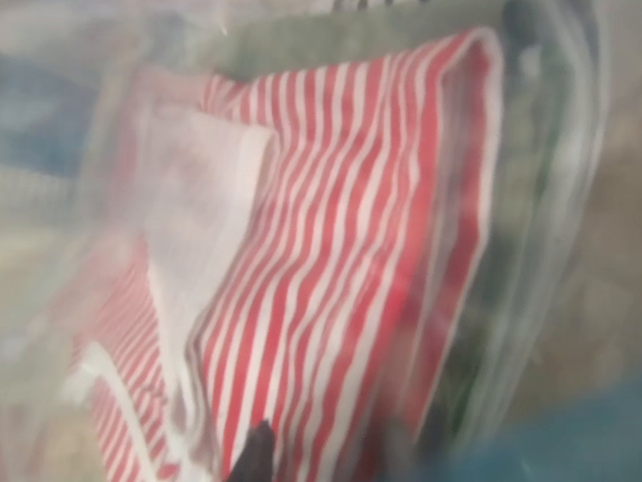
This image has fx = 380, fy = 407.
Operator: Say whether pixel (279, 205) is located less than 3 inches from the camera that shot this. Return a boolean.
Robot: false
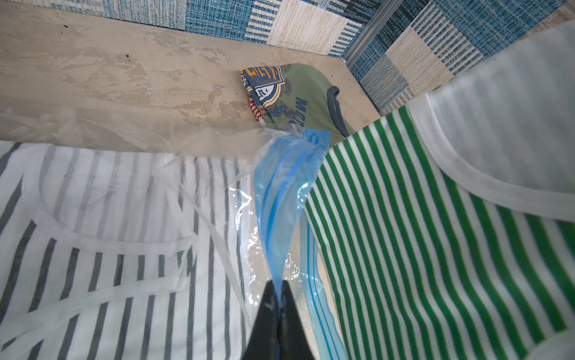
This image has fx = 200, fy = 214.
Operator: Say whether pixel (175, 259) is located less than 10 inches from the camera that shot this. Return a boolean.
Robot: true
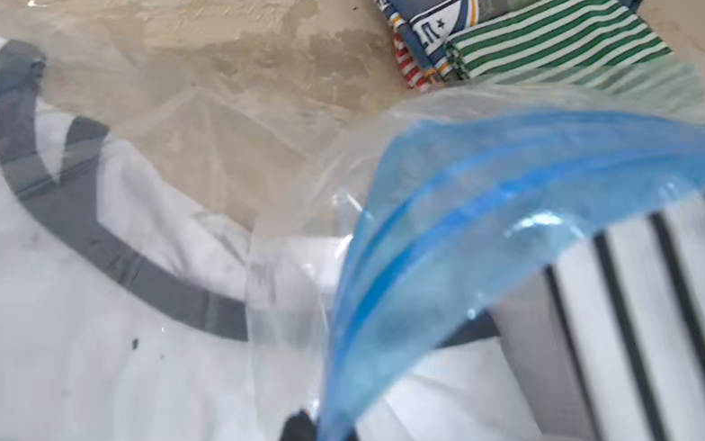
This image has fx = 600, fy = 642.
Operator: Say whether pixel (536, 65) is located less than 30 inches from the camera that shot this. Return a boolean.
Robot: true
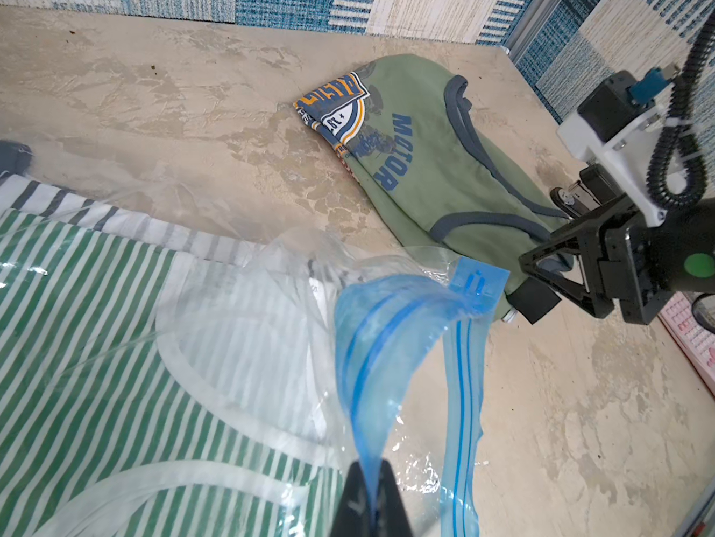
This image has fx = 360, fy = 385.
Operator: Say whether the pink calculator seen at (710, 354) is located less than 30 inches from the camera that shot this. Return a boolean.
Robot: true
